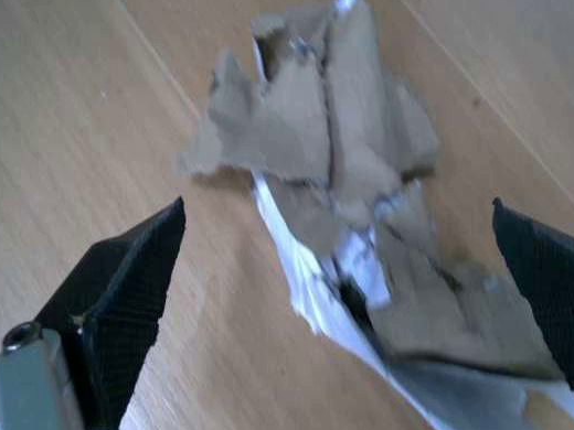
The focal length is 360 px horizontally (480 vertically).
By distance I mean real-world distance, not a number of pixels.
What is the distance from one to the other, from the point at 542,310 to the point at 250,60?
0.182 metres

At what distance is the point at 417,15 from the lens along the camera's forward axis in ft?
0.794

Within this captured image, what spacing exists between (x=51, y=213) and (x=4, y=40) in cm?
9.3

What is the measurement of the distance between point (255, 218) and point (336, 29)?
3.41 inches

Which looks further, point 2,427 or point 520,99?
point 520,99

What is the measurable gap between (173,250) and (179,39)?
0.147 metres

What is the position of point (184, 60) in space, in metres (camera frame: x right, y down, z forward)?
(-0.062, -0.071, 0.219)

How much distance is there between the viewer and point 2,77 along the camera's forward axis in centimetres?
21.0

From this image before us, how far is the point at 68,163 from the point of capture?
199 millimetres

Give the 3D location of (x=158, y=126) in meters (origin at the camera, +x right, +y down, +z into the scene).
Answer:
(-0.074, -0.038, 0.207)

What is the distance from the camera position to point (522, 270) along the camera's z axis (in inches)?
3.98

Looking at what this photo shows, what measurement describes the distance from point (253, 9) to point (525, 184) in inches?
7.58

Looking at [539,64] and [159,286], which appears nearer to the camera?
[159,286]

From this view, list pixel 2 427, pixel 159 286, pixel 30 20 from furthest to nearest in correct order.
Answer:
pixel 30 20 > pixel 159 286 > pixel 2 427

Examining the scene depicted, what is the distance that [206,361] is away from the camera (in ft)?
0.582

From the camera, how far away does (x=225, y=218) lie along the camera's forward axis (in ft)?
0.643

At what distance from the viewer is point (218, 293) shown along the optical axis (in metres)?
0.186

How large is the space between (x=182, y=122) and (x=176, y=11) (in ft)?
0.200

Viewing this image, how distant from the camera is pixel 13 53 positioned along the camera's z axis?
21.4 cm

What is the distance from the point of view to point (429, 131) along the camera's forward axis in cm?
20.1

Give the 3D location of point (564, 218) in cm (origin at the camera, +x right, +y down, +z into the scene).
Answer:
(17.2, 0.2, 21.3)

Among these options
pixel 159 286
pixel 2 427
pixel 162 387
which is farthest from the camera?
pixel 162 387

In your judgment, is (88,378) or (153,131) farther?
(153,131)
